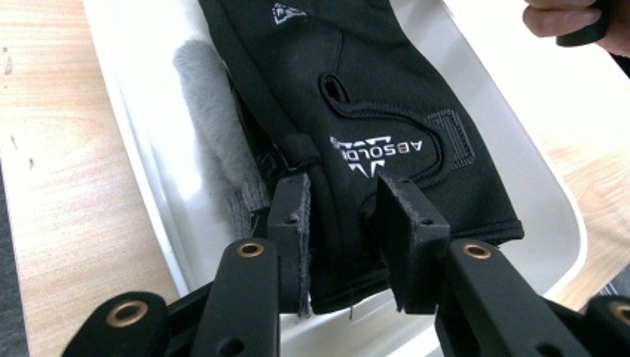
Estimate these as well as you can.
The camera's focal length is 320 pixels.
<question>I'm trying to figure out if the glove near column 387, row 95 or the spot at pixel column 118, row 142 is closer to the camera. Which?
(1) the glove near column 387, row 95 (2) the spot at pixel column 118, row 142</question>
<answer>1</answer>
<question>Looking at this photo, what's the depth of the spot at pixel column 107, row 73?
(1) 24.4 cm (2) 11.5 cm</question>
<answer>2</answer>
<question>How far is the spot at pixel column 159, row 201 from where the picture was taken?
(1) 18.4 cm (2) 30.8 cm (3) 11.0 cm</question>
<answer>1</answer>
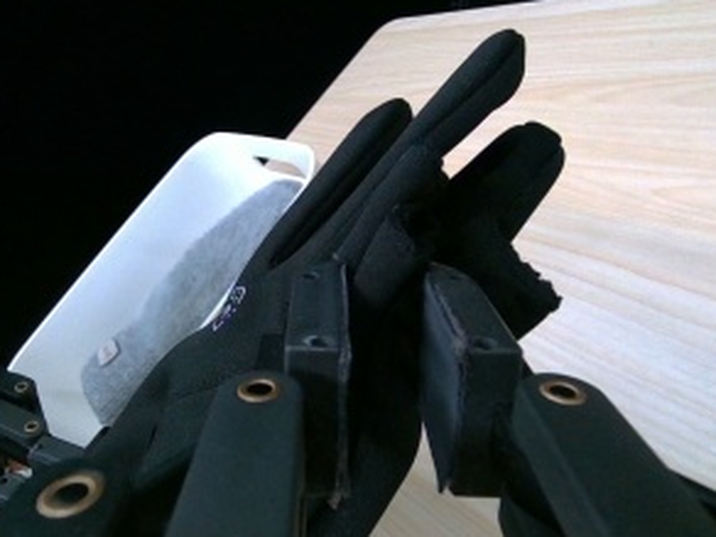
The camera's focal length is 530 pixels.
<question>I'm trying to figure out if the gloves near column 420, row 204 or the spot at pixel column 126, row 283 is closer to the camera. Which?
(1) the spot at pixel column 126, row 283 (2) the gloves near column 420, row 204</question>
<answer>2</answer>
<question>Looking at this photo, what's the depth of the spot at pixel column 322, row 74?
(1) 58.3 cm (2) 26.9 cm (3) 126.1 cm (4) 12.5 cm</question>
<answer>3</answer>
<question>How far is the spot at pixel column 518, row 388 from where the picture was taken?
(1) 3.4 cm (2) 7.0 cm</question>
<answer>2</answer>
